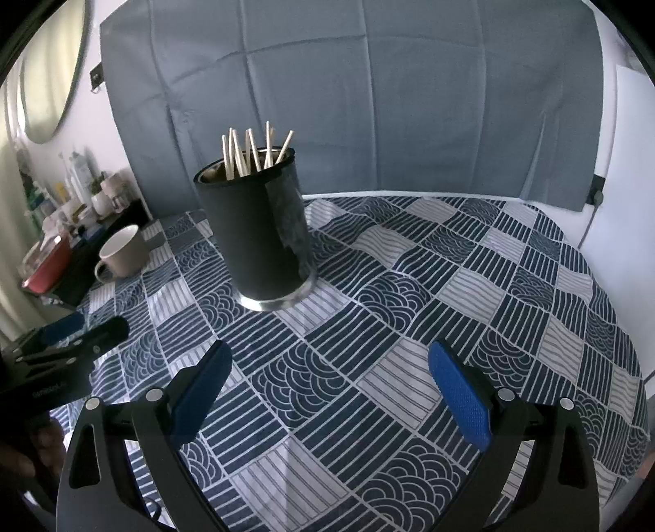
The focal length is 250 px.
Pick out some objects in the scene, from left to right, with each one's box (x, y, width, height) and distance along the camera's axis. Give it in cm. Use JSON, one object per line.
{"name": "patterned tablecloth", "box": [81, 197, 567, 335], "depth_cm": 20.2}
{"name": "white mug", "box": [94, 224, 55, 59], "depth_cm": 35.0}
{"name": "black cylindrical container", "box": [194, 149, 122, 162], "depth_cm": 23.0}
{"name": "wooden chopstick", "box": [232, 129, 16, 48], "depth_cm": 25.7}

